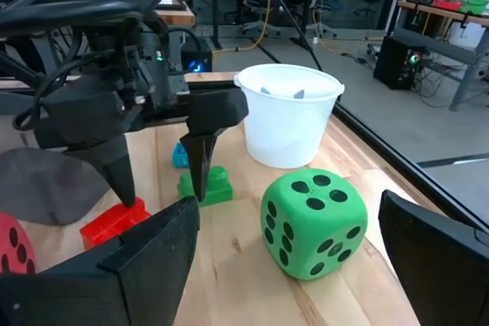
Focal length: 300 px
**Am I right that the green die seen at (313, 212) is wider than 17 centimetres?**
No

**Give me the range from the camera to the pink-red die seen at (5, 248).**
The camera is 21.5 centimetres from the pink-red die seen at (5, 248).

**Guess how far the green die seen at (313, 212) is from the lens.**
That's 25.2 centimetres.

